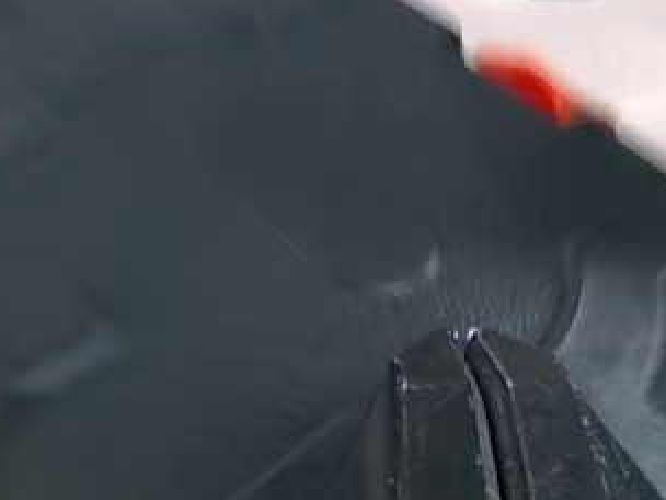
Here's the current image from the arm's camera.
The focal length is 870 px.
Query: The spot at <391, 139> vs the spot at <629, 433>, which is nearer the lens?
Result: the spot at <629, 433>
Query: Tell me how far into the scene the spot at <79, 53> sits, measured from the camera. Use cm.
Result: 18.2 centimetres
Query: Say the depth of the spot at <134, 115>. Use cm.
Result: 16.5 centimetres
Query: what is distance of the spot at <450, 60> to the camera
Use cm.
Result: 18.6 centimetres
Query: How far away does the spot at <448, 112> sit from the point where this was shot, in cm?
Result: 17.4 centimetres
Query: Quick one: depth of the spot at <489, 255>, in cm?
Result: 14.0 centimetres
